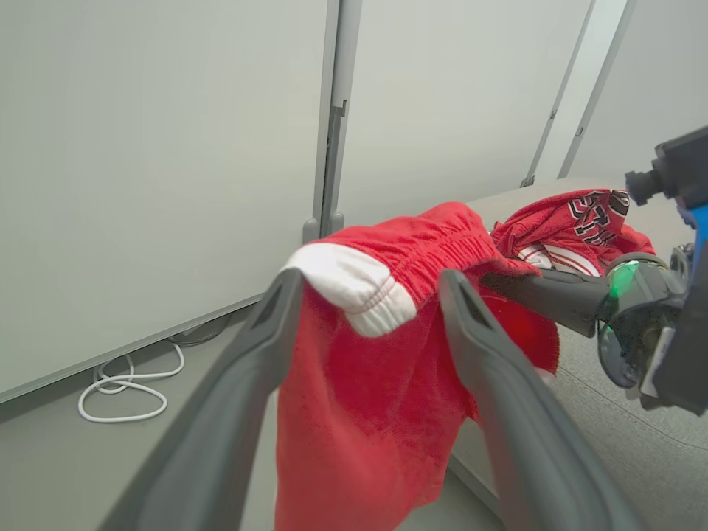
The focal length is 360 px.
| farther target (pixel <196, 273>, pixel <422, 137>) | pixel <422, 137> |
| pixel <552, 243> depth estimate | 47.8 cm |
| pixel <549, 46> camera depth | 113.1 cm |
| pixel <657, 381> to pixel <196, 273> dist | 71.9 cm |
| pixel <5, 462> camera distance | 57.0 cm |
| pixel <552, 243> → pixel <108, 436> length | 76.7 cm |
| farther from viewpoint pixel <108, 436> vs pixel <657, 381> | pixel <108, 436> |
